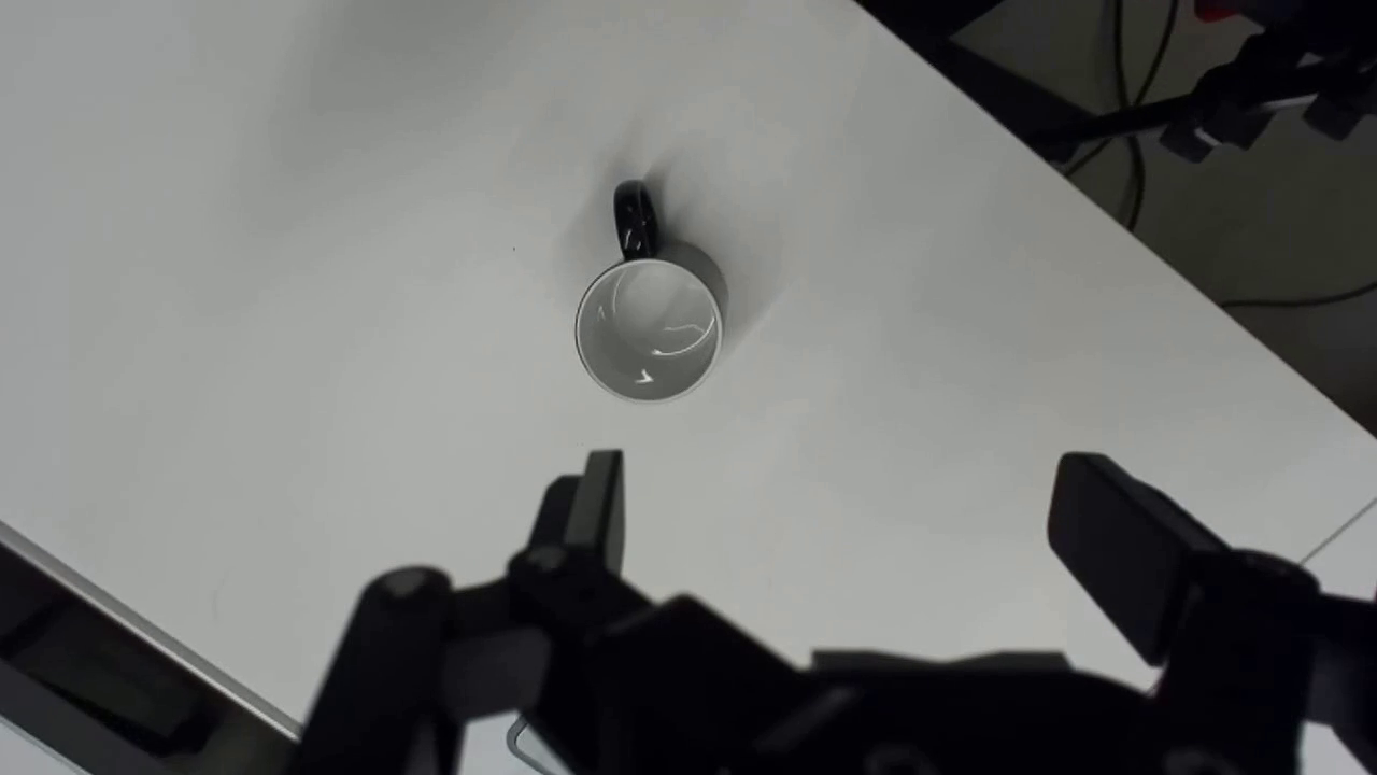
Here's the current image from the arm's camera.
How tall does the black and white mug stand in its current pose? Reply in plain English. Its top is 10.0 centimeters up.
